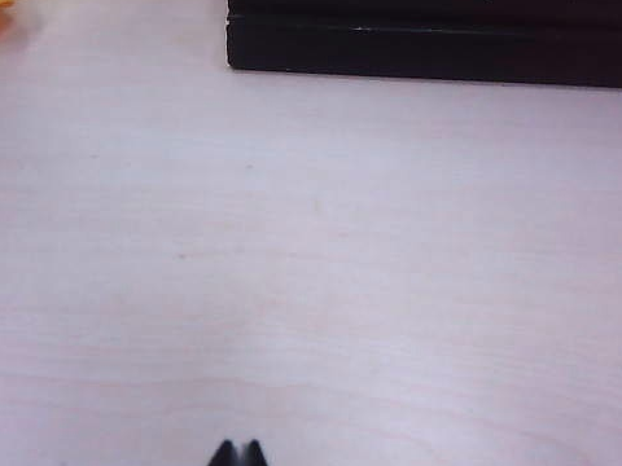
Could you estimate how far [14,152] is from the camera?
278mm

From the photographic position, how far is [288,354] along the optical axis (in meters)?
0.208

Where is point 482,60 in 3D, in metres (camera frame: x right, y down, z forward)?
(0.095, -0.096, 0.329)

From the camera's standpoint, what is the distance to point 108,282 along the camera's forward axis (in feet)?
0.743

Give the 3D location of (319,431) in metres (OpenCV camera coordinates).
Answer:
(0.003, 0.063, 0.189)

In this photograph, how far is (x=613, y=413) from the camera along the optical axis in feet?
0.650

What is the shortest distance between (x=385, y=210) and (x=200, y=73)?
0.144m

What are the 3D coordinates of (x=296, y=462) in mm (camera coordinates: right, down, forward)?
(-5, 70, 182)

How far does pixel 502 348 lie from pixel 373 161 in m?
0.110

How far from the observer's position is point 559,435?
0.629 ft

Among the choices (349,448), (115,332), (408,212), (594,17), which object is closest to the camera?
(349,448)

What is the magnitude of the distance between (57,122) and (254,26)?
11.5 centimetres

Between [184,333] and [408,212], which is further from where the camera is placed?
[408,212]

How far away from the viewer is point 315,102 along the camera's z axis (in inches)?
12.44

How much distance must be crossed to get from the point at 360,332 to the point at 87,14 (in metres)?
0.286

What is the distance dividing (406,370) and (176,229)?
0.362 feet

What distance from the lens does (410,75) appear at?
0.335 meters

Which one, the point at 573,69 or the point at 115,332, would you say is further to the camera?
the point at 573,69

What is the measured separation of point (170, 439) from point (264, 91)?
199 mm

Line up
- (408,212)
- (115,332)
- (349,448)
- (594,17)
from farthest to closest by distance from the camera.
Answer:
(594,17) > (408,212) > (115,332) > (349,448)

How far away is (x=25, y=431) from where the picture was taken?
0.185 m

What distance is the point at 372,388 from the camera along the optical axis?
0.657 ft

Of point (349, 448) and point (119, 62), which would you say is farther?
point (119, 62)
